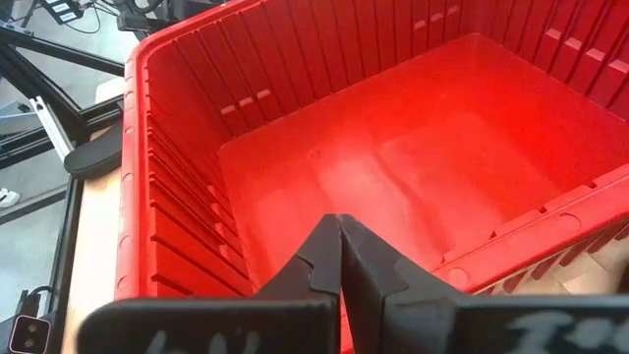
[request] Which is nearer in depth, the surface at (114, 242) or the surface at (75, 114)?
[reply] surface at (114, 242)
[request] The surface at (159, 37) — depth (cm)?
[reply] 41.8
[request] From where this photo was taken, how far away is the surface at (250, 80) (cm)?
[reply] 50.1
[request] What distance is the surface at (153, 65) from the camera at (cm)?
[reply] 41.1
[request] Estimate how far from the lens the surface at (606, 147) is. Report lengths in cm.
[reply] 40.6
[request] Guess how far the surface at (596, 123) is from the lens. Report lengths in cm.
[reply] 42.9
[request] Please give distance of the surface at (596, 123) from the surface at (75, 114). Report lengths in cm.
[reply] 88.6
[request] Measure the straight-line distance from the surface at (159, 37) to the surface at (250, 80). Report lengths in cm.
[reply] 13.6
